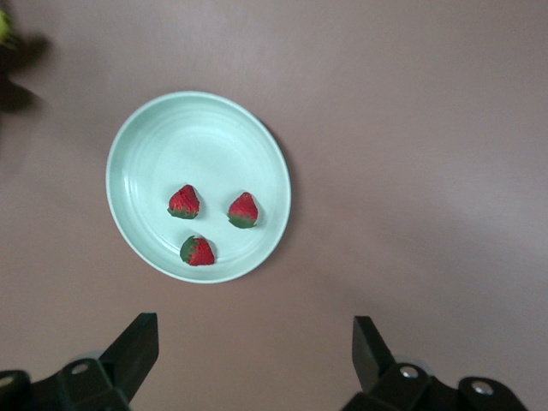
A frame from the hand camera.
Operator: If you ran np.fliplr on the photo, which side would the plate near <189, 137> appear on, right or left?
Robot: right
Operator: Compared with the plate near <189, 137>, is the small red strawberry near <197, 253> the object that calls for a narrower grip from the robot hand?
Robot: yes
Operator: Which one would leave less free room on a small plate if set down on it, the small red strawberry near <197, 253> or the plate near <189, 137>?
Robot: the plate
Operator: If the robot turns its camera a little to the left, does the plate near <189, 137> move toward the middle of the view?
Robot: yes
